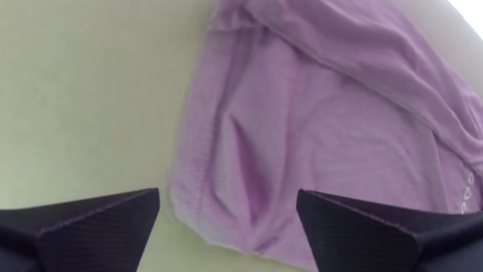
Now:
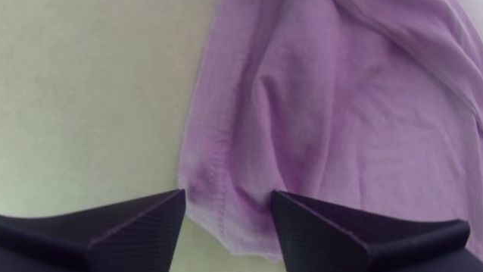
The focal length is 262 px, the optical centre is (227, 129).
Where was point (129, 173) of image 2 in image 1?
[131, 184]
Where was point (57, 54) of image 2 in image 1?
[72, 90]
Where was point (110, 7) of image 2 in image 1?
[114, 53]
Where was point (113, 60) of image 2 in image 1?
[117, 97]
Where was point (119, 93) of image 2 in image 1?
[123, 123]
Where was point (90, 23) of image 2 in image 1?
[97, 65]
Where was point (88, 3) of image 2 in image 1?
[95, 48]
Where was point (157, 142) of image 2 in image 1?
[153, 161]
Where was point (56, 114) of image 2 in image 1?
[72, 138]
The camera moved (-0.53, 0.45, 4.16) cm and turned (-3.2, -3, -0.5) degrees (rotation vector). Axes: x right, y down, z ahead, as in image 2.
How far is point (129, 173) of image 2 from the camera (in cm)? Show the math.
In image 1: (131, 184)
Lens distortion: too large to triangulate
Depth ≈ 12.4 cm
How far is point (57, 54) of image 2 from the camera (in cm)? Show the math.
In image 1: (72, 90)
Lens distortion: too large to triangulate
Depth ≈ 11.6 cm
